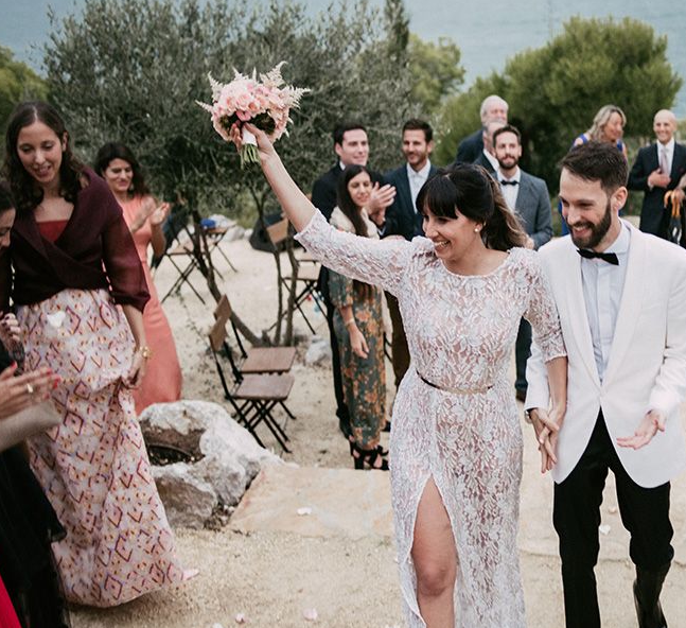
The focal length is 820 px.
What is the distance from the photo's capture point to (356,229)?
207 inches

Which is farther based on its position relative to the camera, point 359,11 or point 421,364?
point 359,11

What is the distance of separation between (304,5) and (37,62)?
2.59 m

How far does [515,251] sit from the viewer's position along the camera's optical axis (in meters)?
2.86

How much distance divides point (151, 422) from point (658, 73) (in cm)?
1469

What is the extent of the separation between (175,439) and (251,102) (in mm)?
2760

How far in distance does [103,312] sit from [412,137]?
3.40 m

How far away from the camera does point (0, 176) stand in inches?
141

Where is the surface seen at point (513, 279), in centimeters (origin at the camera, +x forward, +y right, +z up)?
(281, 59, 12)

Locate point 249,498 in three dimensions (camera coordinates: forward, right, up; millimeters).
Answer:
(4706, -535, -1056)

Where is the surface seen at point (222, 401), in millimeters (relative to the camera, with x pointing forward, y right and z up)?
(7640, -1125, -815)

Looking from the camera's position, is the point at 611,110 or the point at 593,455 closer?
the point at 593,455

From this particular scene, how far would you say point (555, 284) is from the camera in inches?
113

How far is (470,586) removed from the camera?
9.74ft

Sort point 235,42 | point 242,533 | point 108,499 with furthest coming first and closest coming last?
point 235,42
point 242,533
point 108,499

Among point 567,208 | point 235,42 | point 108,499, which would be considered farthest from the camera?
point 235,42

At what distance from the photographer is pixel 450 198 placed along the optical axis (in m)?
2.70

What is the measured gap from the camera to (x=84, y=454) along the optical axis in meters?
3.53

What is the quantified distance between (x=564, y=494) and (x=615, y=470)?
203 millimetres

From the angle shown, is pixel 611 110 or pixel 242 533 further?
pixel 611 110

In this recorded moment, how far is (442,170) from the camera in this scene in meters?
2.82

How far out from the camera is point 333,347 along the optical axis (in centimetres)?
619

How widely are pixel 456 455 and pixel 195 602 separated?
1.67m
